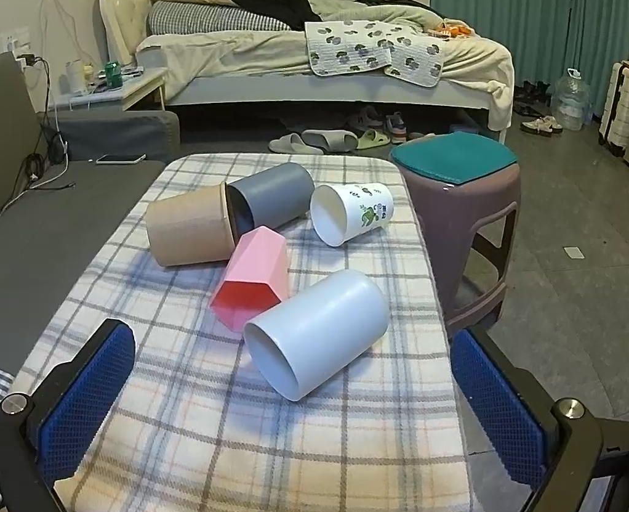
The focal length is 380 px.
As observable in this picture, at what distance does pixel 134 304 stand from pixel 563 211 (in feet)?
5.64

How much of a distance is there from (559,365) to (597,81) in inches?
122.06

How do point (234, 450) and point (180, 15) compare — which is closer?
point (234, 450)

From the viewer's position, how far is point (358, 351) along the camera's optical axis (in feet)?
0.94

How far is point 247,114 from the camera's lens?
6.855 ft

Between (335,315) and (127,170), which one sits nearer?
(335,315)

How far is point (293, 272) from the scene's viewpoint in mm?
406

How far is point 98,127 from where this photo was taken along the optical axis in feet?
3.46

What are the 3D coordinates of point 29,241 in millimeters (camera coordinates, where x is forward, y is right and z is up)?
(746, -701, 15)

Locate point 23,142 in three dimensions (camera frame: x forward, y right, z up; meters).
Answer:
(0.915, -0.939, 0.341)

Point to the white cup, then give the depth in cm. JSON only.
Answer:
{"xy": [317, 334], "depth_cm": 26.2}

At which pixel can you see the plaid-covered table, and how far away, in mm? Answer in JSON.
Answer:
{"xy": [271, 479], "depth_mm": 232}

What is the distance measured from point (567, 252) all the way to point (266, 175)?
1.29m

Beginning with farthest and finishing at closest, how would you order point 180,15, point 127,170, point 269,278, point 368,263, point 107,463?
point 180,15, point 127,170, point 368,263, point 269,278, point 107,463

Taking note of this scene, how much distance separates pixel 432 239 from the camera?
712 mm

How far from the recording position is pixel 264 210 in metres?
0.42

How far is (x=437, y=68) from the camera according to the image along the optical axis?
1.60m

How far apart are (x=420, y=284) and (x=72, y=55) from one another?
1.75 meters

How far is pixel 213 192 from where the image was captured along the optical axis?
1.228 ft
